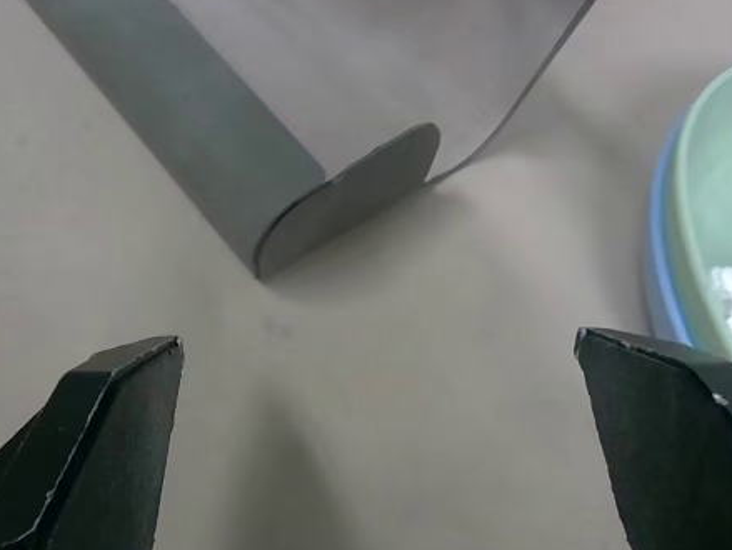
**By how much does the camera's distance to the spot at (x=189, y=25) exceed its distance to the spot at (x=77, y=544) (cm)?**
About 8.5 centimetres

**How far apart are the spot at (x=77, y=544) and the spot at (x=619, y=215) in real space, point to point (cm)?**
About 16.8 centimetres

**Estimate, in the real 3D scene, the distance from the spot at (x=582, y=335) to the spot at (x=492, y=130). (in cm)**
About 9.0 centimetres

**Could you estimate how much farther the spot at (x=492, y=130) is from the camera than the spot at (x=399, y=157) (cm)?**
About 3.5 centimetres

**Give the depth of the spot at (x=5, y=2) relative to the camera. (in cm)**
About 17.5 centimetres

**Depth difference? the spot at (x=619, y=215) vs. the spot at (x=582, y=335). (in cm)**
About 8.5 centimetres

